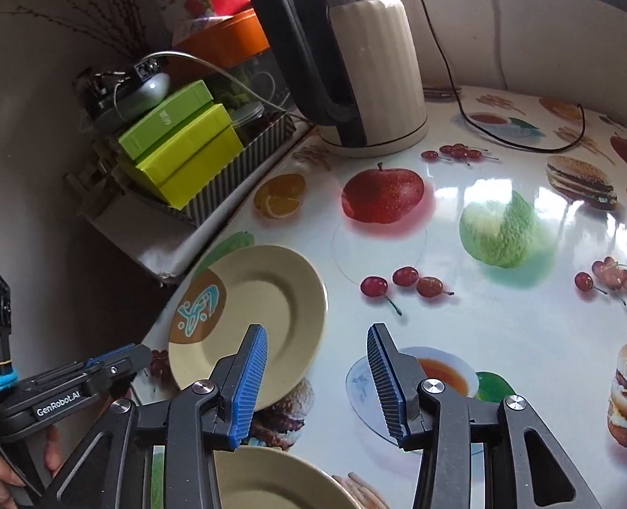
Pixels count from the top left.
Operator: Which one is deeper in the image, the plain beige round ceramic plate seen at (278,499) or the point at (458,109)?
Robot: The point at (458,109), by depth.
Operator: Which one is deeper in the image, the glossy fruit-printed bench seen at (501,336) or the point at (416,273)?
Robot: The point at (416,273), by depth.
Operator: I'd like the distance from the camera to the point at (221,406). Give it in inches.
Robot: Its depth is about 2.8 in.
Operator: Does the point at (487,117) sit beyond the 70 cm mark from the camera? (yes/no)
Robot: no
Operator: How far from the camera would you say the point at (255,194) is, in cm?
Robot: About 34.5 cm.
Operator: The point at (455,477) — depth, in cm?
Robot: 3.8 cm from the camera.
